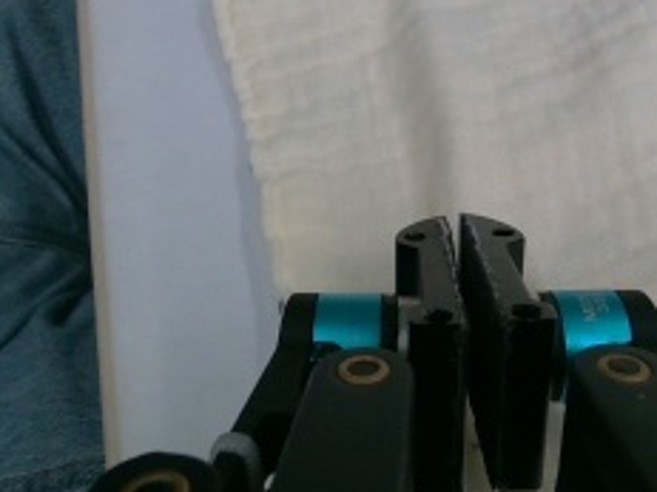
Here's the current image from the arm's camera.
<question>I need to know: is the surface at (21, 388) nearer the camera than the surface at (385, 100) is?
A: Yes B: No</question>
<answer>B</answer>
<question>Find the distance between the surface at (21, 388) and the surface at (160, 385).
A: 0.08 m B: 0.13 m</question>
<answer>B</answer>
<question>Tell me the depth offset from the surface at (302, 311) to the surface at (177, 308).
A: 0.07 m B: 0.04 m C: 0.03 m</question>
<answer>B</answer>
<question>How much extra distance from the camera does the surface at (160, 385) have compared with the surface at (300, 308)?
A: 0.13 m B: 0.03 m C: 0.07 m D: 0.02 m</question>
<answer>B</answer>
